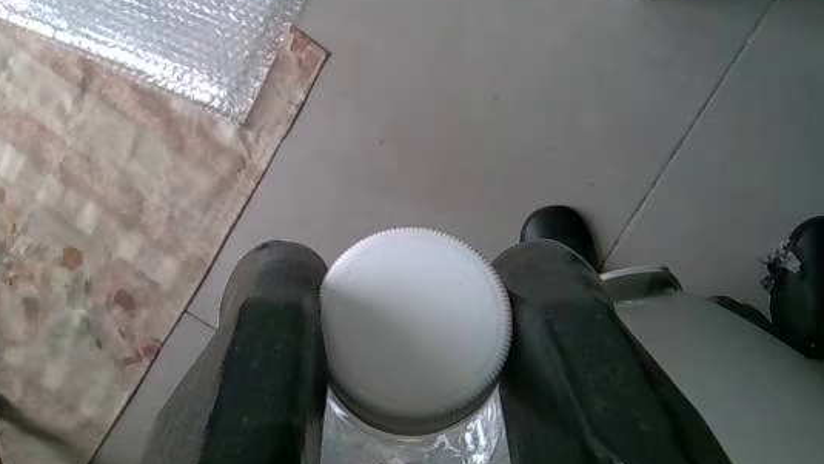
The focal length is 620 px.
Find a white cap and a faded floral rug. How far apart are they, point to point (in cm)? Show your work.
White cap: pixel (416, 312), depth ≈ 8.1 cm
Faded floral rug: pixel (57, 201), depth ≈ 67.1 cm
Difference in the image plane ≈ 34.6 cm
Depth difference = 67.1 − 8.1 = 59.0 cm
Distance = √(difference in the image plane² + depth difference²) = √(34.6² + 59.0²) = 68.4 cm
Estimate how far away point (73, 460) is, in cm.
70.4
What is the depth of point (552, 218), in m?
0.59
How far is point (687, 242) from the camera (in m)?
0.60
